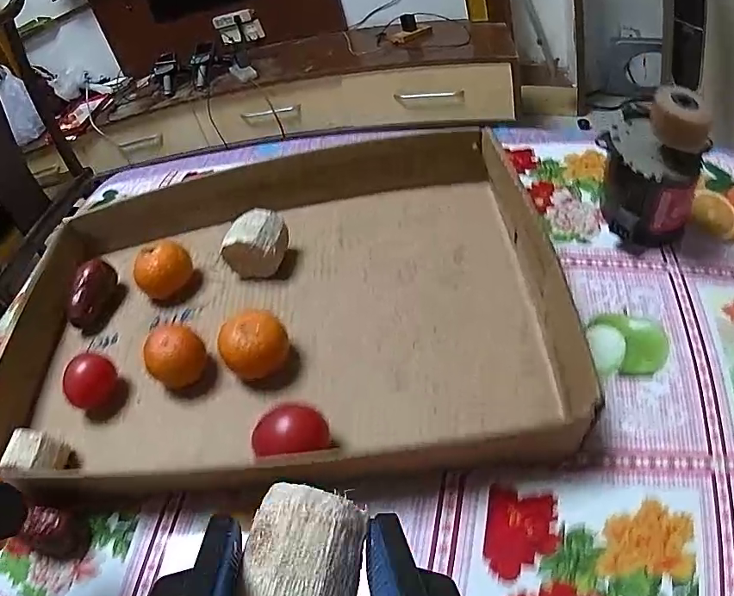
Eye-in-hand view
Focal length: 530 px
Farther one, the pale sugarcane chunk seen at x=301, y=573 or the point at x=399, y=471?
The point at x=399, y=471.
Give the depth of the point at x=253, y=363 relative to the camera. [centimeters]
About 23.7 centimeters.
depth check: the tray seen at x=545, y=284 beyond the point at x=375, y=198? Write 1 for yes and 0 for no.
0
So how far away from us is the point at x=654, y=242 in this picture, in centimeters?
About 28.2 centimeters.
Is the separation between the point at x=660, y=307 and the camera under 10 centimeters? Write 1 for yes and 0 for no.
0
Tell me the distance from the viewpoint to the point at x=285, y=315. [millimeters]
About 278 millimeters.
